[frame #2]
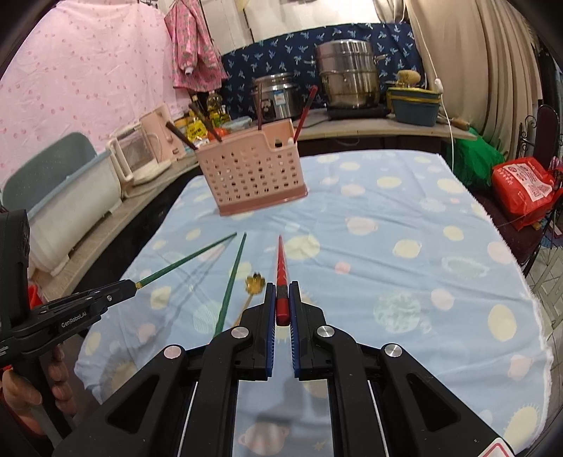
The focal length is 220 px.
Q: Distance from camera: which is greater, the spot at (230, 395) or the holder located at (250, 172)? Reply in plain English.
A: Of the spot at (230, 395) and the holder located at (250, 172), the camera is farther from the holder located at (250, 172).
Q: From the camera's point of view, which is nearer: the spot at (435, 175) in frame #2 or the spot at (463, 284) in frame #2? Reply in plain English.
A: Of the spot at (435, 175) in frame #2 and the spot at (463, 284) in frame #2, the shallower in depth is the spot at (463, 284) in frame #2.
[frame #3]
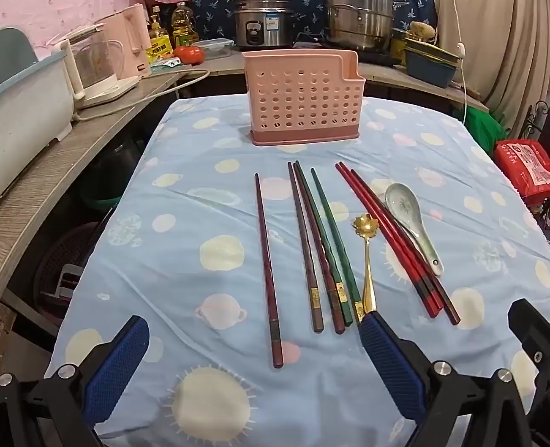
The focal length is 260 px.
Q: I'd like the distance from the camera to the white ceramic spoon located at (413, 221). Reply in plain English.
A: Looking through the camera, the white ceramic spoon located at (413, 221) is about 10.9 inches away.
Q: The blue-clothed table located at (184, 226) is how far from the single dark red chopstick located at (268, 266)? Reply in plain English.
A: The distance of the single dark red chopstick located at (268, 266) from the blue-clothed table located at (184, 226) is about 4.4 inches.
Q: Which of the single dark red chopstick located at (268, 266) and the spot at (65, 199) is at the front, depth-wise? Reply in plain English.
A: Between the single dark red chopstick located at (268, 266) and the spot at (65, 199), the one that comes first in depth is the single dark red chopstick located at (268, 266).
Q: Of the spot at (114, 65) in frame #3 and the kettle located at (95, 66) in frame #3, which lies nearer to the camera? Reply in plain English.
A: In the comparison between the spot at (114, 65) in frame #3 and the kettle located at (95, 66) in frame #3, the closer to the camera is the kettle located at (95, 66) in frame #3.
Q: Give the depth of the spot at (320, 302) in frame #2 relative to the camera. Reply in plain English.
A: Seen from the camera, the spot at (320, 302) in frame #2 lies at a depth of 9.1 inches.
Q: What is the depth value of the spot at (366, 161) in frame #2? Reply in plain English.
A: The distance between the lens and the spot at (366, 161) in frame #2 is 19.2 inches.
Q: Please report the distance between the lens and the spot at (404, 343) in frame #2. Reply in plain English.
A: From where the picture was taken, the spot at (404, 343) in frame #2 is about 6.5 inches away.
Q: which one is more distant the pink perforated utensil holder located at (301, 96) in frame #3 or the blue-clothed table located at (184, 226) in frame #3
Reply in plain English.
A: Of the pink perforated utensil holder located at (301, 96) in frame #3 and the blue-clothed table located at (184, 226) in frame #3, the one farther from the camera is the pink perforated utensil holder.
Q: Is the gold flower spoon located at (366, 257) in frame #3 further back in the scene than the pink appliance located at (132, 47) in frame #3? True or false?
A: False.
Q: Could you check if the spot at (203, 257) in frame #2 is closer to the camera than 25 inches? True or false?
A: True.
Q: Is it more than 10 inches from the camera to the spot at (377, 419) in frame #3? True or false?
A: False.
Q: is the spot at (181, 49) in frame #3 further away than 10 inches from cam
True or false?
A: True.
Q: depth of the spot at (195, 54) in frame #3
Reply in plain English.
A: The image puts the spot at (195, 54) in frame #3 at a depth of 29.2 inches.
